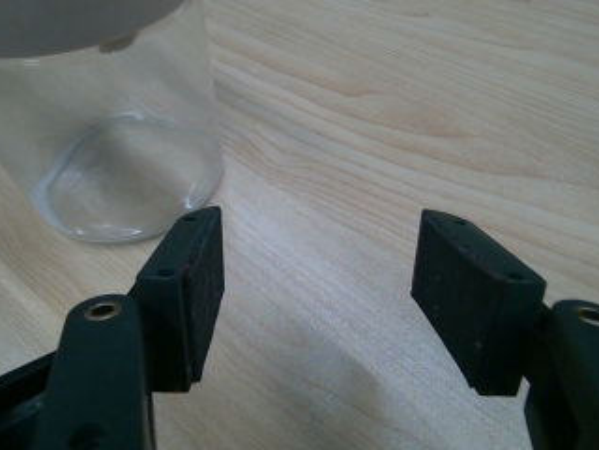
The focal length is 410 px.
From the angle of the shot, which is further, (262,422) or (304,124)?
(304,124)

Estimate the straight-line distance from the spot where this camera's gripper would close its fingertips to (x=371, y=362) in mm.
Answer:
43

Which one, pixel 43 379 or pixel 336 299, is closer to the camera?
pixel 43 379

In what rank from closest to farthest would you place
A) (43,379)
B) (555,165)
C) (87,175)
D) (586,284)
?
(43,379) → (87,175) → (586,284) → (555,165)

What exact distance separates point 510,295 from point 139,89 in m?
0.100

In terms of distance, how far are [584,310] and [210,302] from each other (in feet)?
0.232

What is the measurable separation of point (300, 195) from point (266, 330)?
0.059 meters

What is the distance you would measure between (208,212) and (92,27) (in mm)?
48

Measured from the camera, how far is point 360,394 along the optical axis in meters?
0.121

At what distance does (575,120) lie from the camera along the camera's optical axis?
204 mm

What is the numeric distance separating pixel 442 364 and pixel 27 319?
0.442 ft

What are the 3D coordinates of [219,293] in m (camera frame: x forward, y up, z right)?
(0.106, -0.018, -0.021)

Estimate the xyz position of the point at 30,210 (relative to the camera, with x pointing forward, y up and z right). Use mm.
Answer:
(157, 6, -106)

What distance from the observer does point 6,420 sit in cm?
5.9

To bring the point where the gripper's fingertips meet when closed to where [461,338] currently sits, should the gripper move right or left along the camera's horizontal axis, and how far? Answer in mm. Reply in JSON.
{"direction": "right", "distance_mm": 28}

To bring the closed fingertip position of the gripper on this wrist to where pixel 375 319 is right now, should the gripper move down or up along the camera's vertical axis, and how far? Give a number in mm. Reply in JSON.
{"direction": "down", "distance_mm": 25}

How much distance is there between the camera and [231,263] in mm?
146

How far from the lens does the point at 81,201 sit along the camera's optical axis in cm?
12.8

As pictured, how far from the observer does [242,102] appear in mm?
203

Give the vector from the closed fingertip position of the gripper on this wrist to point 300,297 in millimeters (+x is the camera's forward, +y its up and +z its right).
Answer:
(27, -18, -5)

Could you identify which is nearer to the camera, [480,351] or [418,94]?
[480,351]

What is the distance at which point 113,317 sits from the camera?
0.064 meters

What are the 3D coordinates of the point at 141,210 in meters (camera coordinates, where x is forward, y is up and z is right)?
(0.140, 0.005, -0.055)

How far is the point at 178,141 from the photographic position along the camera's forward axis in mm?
132

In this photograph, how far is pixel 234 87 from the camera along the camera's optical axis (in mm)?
210

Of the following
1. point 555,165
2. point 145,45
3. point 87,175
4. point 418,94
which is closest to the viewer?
point 145,45

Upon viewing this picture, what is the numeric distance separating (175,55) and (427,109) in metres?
0.136
